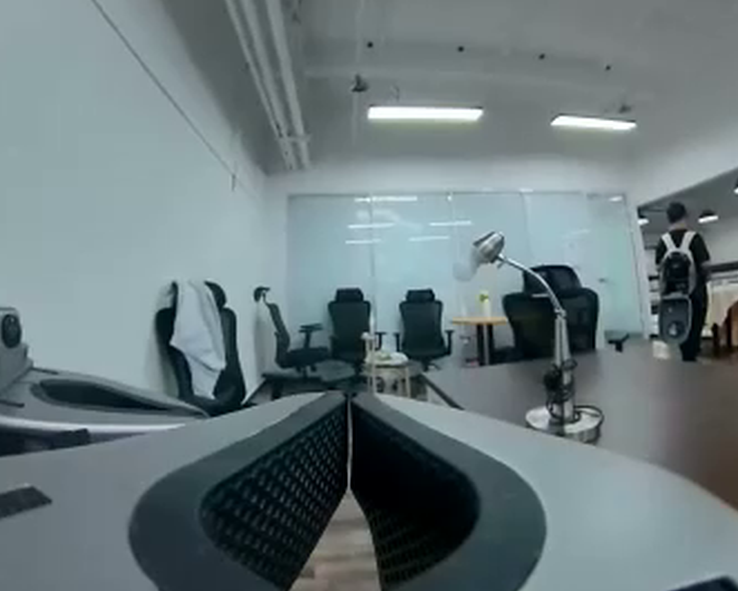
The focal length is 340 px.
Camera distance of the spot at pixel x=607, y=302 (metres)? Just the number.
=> 4.45
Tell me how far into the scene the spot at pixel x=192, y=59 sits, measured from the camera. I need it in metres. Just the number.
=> 1.66
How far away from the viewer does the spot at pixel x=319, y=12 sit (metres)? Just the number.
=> 2.49
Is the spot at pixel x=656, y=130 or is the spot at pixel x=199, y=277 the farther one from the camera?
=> spot at pixel x=656, y=130
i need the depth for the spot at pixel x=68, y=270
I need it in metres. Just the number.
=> 0.91
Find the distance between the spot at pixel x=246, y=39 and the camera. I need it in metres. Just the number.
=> 1.69
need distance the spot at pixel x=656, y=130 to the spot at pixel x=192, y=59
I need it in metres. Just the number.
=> 6.03
